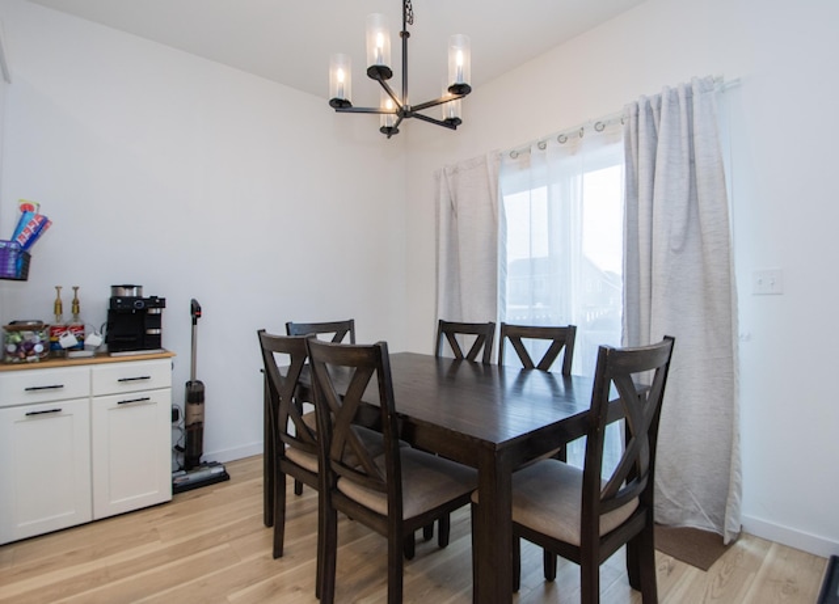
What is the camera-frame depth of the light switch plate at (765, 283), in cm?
189.4
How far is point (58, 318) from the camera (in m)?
2.154
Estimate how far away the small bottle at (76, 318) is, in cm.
225.0
